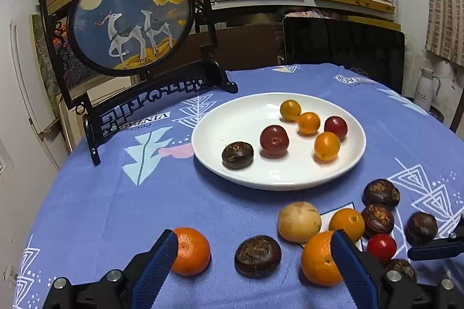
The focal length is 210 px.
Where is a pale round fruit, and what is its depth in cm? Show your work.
Location: (299, 222)
Endpoints: (280, 236), (315, 208)
Size in the image = √((315 - 280)² + (236 - 208)²) = 45 px
True size ≈ 4.2 cm
Depth = focal length × true size / size in the image = 210 × 4.2 / 45 = 19.6 cm
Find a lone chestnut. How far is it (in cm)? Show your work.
Location: (257, 255)
Endpoints: (234, 257), (281, 257)
Size in the image = 281 - 234 = 47 px
True size ≈ 4.0 cm
Depth = focal length × true size / size in the image = 210 × 4.0 / 47 = 17.9 cm
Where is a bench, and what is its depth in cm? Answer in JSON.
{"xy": [101, 198], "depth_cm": 26.3}
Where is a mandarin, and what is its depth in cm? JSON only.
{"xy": [190, 251], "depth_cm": 16.6}
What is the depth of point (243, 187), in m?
0.26
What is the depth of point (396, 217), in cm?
20.2
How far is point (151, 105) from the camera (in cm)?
45.0
